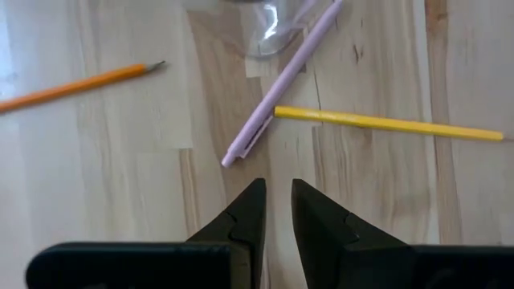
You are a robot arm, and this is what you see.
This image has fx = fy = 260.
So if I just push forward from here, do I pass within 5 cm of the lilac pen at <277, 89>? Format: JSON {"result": true}
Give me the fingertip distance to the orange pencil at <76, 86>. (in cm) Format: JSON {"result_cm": 18}
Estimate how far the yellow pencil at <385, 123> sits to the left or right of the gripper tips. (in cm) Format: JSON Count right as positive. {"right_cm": 8}
